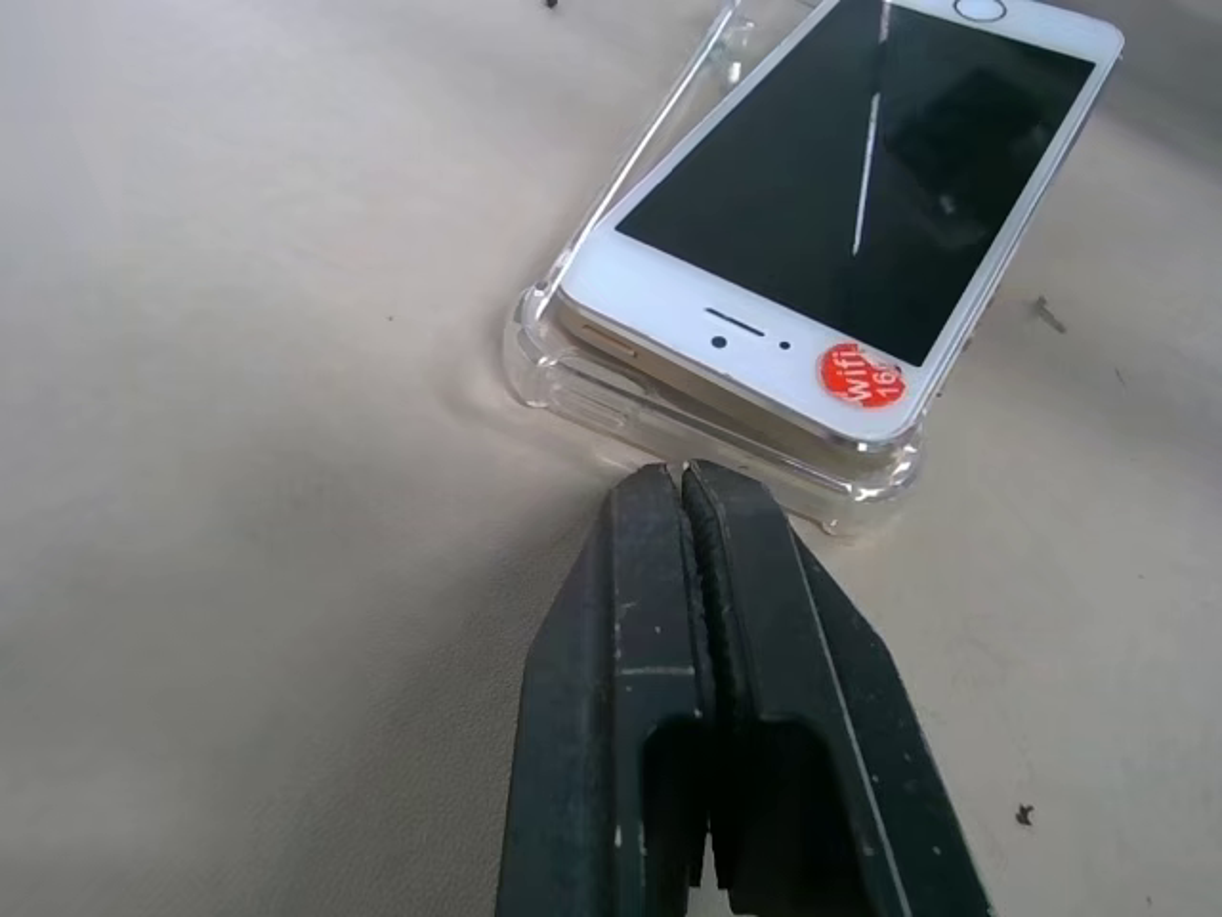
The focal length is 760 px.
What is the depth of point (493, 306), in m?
0.118
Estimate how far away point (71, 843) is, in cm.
7.6
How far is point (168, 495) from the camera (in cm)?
9.7
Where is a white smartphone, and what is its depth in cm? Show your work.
Pixel: (812, 253)
Edges: (714, 111), (1005, 266)
Apparent span = sqrt((1005 - 714)**2 + (266 - 111)**2) = 330 px
True span ~ 5.4 cm
Distance from the camera = focal length * true span / apparent span = 760 * 5.4 / 330 = 12.4 cm
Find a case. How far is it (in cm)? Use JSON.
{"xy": [842, 486], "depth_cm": 9.8}
